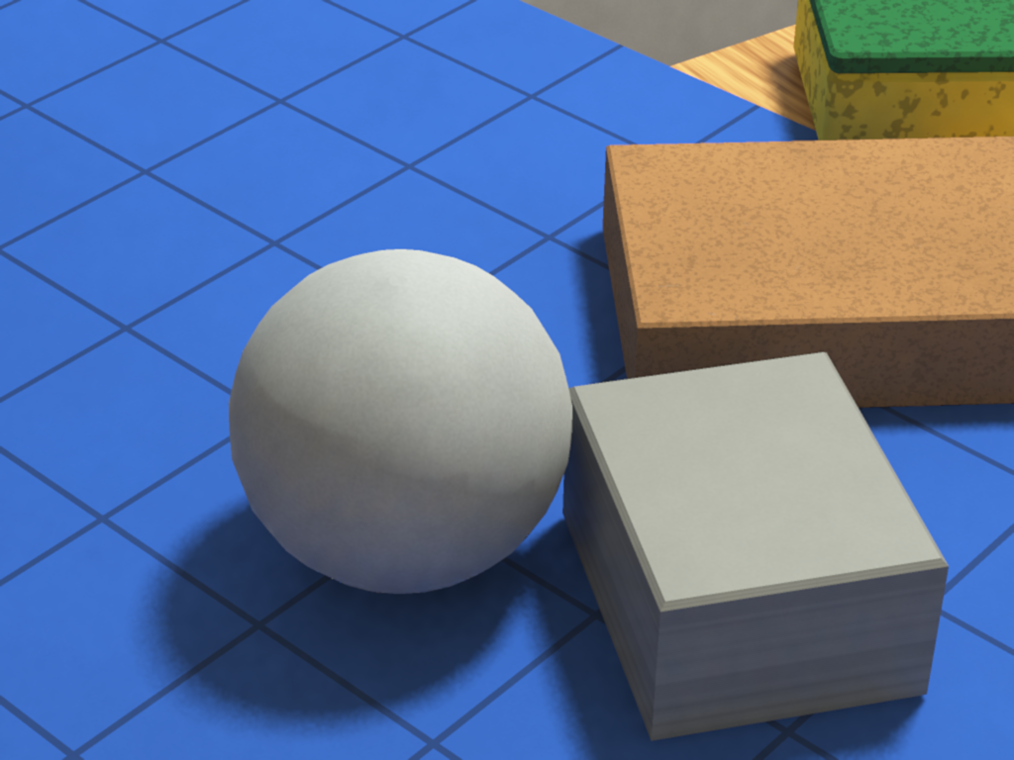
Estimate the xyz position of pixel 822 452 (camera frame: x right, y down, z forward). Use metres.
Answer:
(0.060, 0.014, 0.445)

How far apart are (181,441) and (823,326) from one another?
0.140 meters

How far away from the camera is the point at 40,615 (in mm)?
458

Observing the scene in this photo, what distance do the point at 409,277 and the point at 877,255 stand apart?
129 mm

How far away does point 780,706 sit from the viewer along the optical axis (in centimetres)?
43.4

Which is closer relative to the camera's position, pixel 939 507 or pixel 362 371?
pixel 362 371

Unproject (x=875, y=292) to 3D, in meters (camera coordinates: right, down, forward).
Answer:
(0.080, -0.019, 0.505)

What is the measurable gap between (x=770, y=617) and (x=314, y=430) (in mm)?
89

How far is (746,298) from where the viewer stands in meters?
0.503

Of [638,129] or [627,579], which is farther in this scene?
[638,129]

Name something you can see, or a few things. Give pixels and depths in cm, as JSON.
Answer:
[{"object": "ball", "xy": [400, 421], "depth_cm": 42.1}]

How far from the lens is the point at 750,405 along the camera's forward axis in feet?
1.499

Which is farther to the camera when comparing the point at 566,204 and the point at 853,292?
the point at 566,204

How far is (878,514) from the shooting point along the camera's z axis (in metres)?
0.431

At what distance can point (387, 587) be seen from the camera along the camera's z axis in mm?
443

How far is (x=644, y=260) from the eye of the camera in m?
0.514

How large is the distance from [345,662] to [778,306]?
0.125 m

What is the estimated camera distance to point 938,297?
50.4cm
